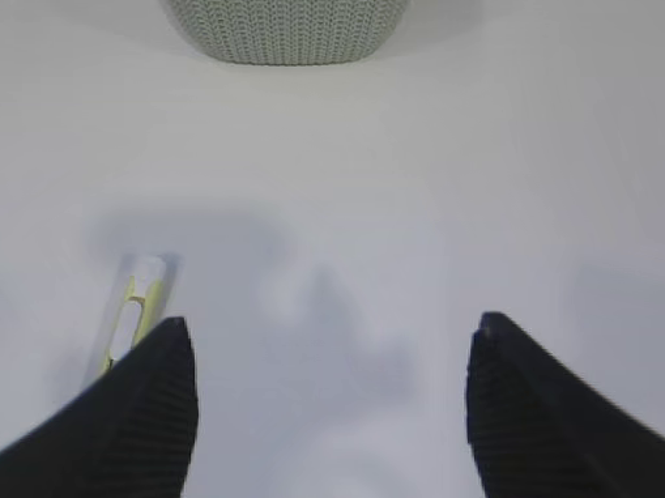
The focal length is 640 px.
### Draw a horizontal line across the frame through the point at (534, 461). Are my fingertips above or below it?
above

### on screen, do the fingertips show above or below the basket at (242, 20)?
below

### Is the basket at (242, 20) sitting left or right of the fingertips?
left

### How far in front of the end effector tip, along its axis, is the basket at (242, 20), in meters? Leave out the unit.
0.25

